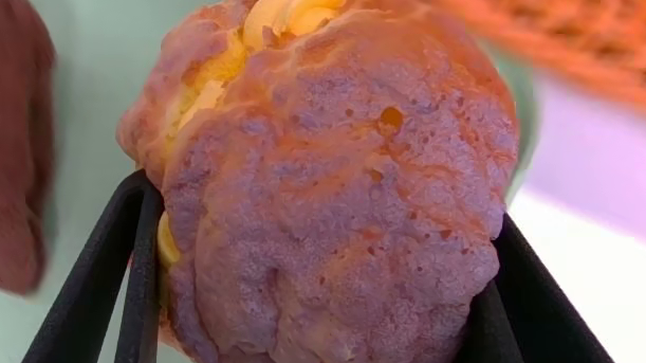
| camera-to-spot at (620, 80) distance | 16 centimetres |
| camera-to-spot at (287, 86) distance | 9 centimetres |
| camera-to-spot at (337, 68) distance | 9 centimetres |
| camera-to-spot at (367, 332) distance | 9 centimetres |
